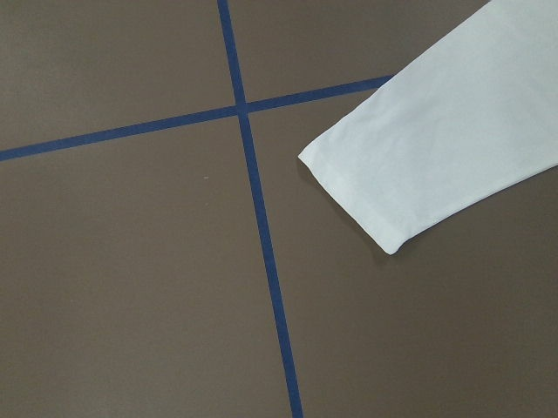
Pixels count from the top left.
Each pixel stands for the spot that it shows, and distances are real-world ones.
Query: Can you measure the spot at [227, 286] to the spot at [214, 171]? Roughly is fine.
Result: 109 mm.
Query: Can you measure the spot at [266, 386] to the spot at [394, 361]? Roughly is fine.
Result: 119 mm.
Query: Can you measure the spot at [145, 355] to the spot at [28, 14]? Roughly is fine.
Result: 356 mm.
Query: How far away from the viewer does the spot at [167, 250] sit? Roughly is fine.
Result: 384 mm.
